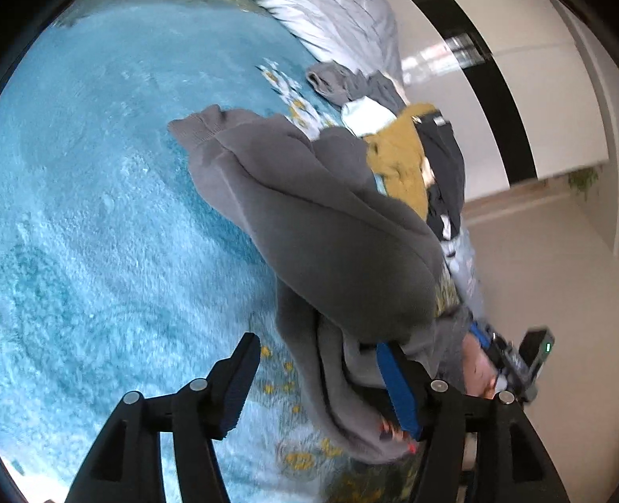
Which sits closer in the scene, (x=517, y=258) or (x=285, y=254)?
(x=285, y=254)

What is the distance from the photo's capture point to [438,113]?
0.506 meters

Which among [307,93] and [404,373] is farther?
[307,93]

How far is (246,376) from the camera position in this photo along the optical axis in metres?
0.088

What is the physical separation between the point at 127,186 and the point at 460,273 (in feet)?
3.083

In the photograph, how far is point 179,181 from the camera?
0.515 ft

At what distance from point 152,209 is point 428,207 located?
52.5cm

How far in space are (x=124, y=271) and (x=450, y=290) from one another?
2.814ft

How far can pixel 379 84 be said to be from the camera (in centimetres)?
41.7

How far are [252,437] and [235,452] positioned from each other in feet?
0.059

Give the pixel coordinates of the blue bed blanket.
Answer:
(94,231)

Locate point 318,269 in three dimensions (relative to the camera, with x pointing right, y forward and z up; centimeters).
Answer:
(0.5, 13.1, -0.9)

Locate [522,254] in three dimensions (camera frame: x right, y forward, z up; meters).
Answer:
(2.275, 1.869, 0.033)

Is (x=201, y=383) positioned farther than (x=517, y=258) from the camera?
No

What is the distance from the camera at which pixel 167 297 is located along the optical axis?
5.11 inches

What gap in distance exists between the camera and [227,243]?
17.5 cm

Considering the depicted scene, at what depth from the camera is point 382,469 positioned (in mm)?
222

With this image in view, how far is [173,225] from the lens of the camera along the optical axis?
14.6cm
